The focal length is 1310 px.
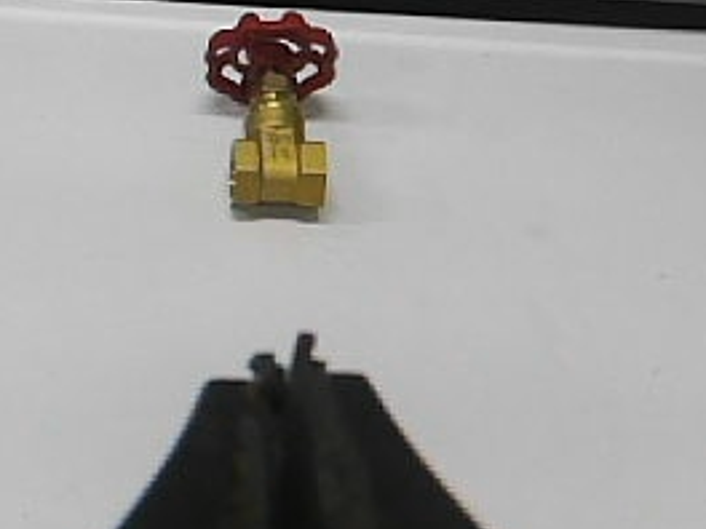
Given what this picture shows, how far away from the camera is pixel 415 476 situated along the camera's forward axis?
0.105 m

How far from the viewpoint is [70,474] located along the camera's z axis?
393 millimetres

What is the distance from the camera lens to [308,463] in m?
0.109

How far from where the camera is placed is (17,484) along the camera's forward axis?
387 mm

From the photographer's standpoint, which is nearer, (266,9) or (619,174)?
(619,174)

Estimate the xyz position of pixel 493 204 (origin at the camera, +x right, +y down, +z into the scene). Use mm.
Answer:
(54, -23, 506)

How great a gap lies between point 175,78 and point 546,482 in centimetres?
22.6

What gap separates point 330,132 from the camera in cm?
52.1

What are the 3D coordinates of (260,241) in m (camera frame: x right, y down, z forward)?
(-0.033, -0.008, 0.473)

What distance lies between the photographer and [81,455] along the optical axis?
398 millimetres

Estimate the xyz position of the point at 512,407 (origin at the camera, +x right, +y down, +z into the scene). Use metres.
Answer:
(0.052, 0.046, 0.438)

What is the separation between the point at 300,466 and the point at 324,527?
0.061ft

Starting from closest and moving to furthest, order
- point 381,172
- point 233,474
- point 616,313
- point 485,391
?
point 233,474 < point 485,391 < point 616,313 < point 381,172

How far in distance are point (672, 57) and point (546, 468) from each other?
0.804 ft

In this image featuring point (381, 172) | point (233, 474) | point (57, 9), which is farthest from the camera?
point (57, 9)

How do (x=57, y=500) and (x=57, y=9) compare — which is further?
(x=57, y=9)

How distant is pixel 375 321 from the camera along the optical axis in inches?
17.91

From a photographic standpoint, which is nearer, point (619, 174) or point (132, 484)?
point (132, 484)

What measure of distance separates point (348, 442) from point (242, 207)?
37.8cm

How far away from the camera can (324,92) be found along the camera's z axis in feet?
1.772

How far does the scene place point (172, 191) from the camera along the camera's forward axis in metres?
0.485

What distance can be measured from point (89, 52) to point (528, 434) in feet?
0.794
